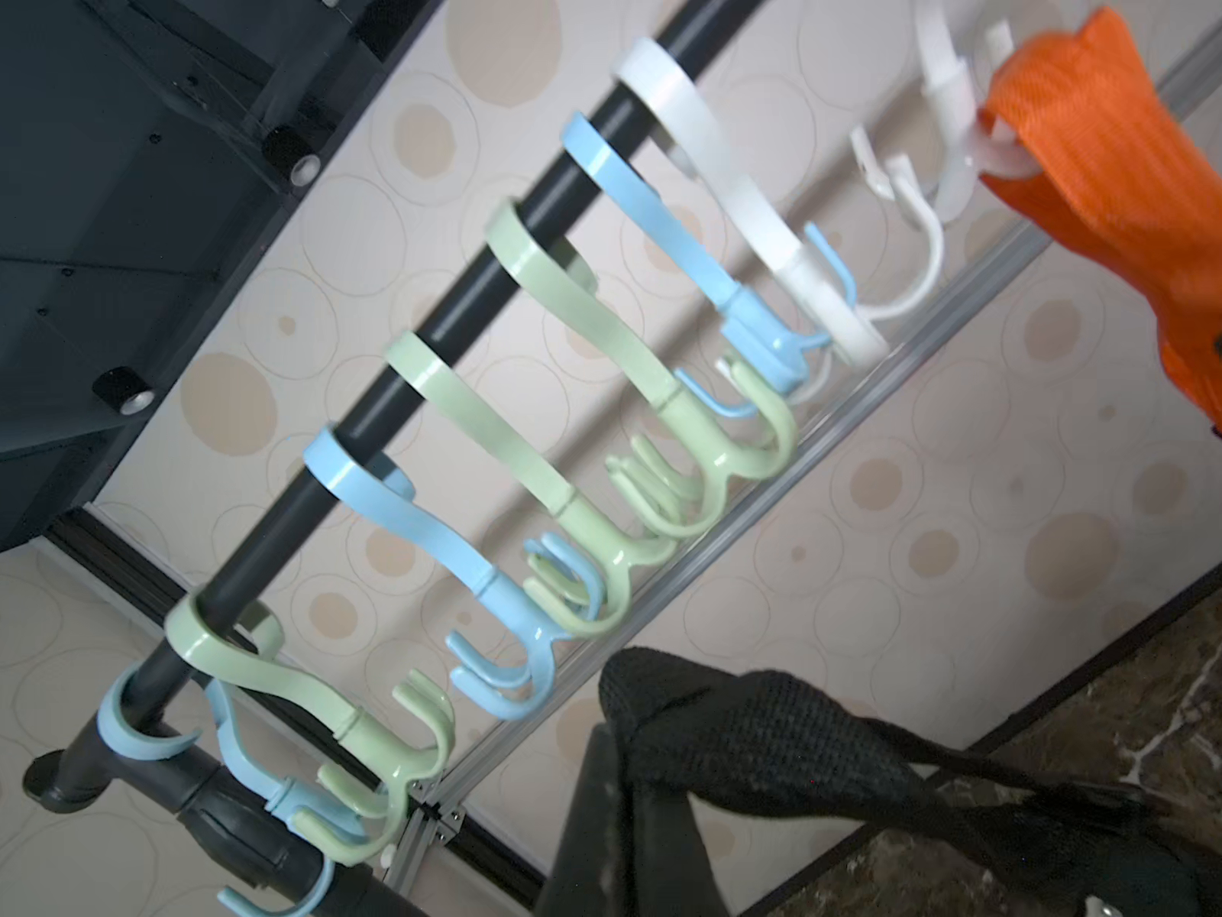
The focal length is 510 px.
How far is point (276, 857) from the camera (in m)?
0.233
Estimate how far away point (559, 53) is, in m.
0.465
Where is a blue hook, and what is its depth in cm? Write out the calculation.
Position in the image: (772, 348)
Endpoints: (577, 163), (809, 369)
Size in pixels = sqrt((809 - 577)**2 + (369 - 163)**2) = 310 px
True size ~ 9.8 cm
Distance from the camera = focal length * true size / size in pixels = 510 * 9.8 / 310 = 16.1 cm
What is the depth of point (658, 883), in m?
0.060
